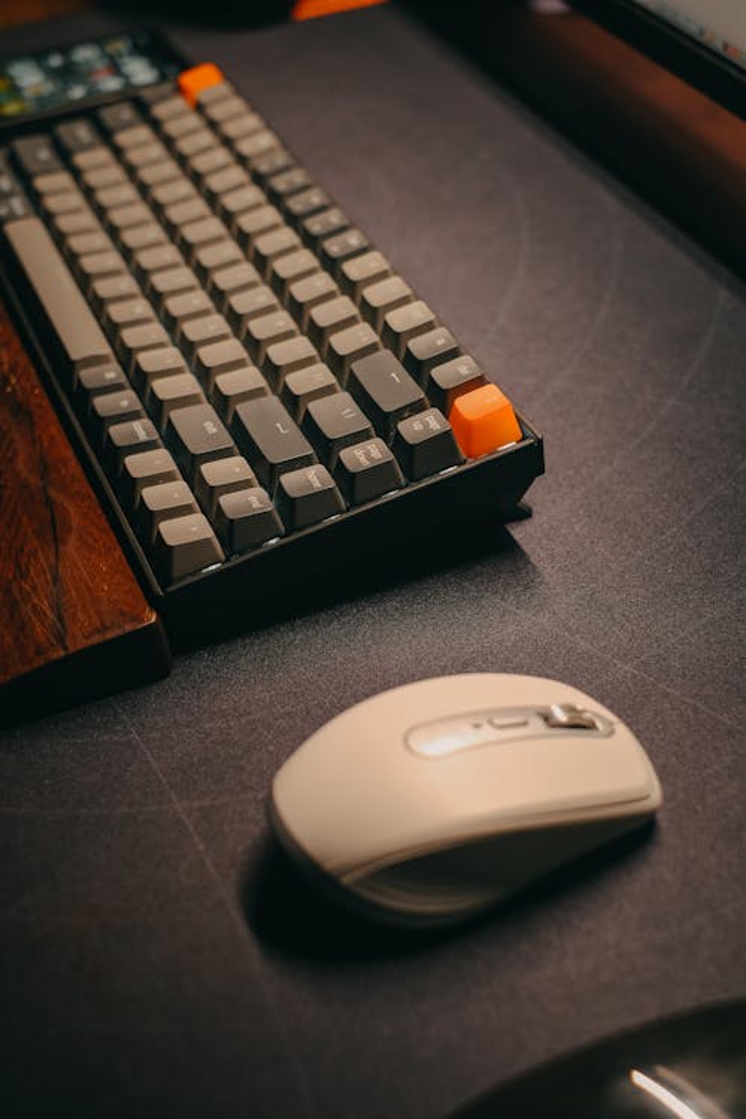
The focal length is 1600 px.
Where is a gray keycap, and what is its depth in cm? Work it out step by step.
Pixel: (270, 439)
Opposite edges: (245, 402), (291, 469)
Apparent size = √((291 - 245)² + (469 - 402)²) = 81 px
Real size ≈ 2.2 cm
Depth = focal length · real size / apparent size = 1600 · 2.2 / 81 = 43.5 cm
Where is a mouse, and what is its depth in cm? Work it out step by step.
Pixel: (457, 792)
Opposite edges: (275, 828), (645, 757)
Apparent size = √((645 - 275)² + (828 - 757)²) = 377 px
Real size ≈ 8.4 cm
Depth = focal length · real size / apparent size = 1600 · 8.4 / 377 = 35.6 cm
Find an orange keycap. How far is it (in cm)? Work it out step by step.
Pixel: (484, 421)
Opposite edges: (478, 457), (487, 385)
Apparent size = √((487 - 478)² + (457 - 385)²) = 73 px
Real size ≈ 1.9 cm
Depth = focal length · real size / apparent size = 1600 · 1.9 / 73 = 41.6 cm
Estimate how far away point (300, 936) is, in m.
0.368
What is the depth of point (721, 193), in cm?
53.5
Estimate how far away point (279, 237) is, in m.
0.483
